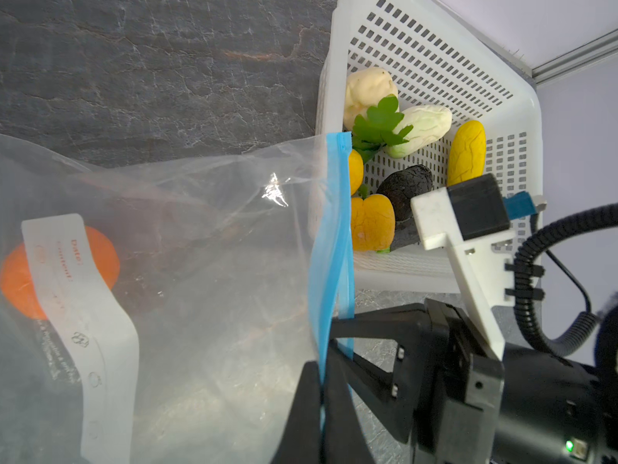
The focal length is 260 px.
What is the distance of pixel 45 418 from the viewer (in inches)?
7.65

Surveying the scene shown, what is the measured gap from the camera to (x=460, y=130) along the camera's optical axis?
1.282ft

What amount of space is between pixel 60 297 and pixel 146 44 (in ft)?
0.675

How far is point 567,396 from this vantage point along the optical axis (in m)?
0.123

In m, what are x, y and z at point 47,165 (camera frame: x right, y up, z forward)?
(-0.198, 0.047, 0.202)

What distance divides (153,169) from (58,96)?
0.078 m

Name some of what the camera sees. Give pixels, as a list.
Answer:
- zipper (332,241)

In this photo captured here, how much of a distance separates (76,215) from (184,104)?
0.409 ft

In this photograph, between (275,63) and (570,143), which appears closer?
(275,63)

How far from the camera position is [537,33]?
51.7 centimetres

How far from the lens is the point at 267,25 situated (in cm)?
28.6

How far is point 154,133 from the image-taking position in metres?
0.235

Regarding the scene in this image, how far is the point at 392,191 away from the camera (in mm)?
304

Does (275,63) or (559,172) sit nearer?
(275,63)

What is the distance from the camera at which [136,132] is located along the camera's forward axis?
0.229 m

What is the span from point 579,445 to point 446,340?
0.065 meters

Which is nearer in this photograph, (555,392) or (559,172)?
(555,392)

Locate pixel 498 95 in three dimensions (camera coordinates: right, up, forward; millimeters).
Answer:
(265, 178, 353)
